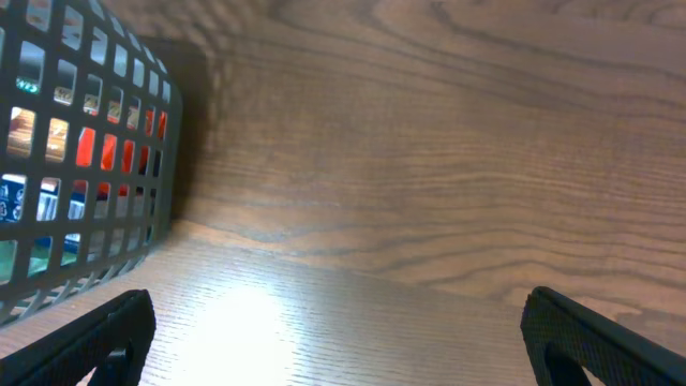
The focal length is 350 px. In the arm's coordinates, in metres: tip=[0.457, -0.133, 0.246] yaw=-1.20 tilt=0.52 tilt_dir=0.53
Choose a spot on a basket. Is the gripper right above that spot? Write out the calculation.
Basket: at (91, 98)
Spot straight below the gripper: (363, 247)
Gap right in the picture ≈ -0.181 m
Gap up in the picture ≈ 0.109 m
Picture right, in the arm's axes = (cos(yaw), sin(yaw)) = (cos(-1.20), sin(-1.20)) = (0.362, -0.932)
Picture up, in the arm's axes = (-sin(yaw), cos(yaw)) = (0.932, 0.362)
Move = gap right · picture right + gap up · picture up = -0.181 · (0.362, -0.932) + 0.109 · (0.932, 0.362) = (0.036, 0.208) m
New position = tip + move = (0.457, -0.133) + (0.036, 0.208) = (0.493, 0.075) m
Distance to move = √(0.036² + 0.208²) = 0.211 m
Lined up (within 0.02 m)? 0.211 ≥ 0.02, so no
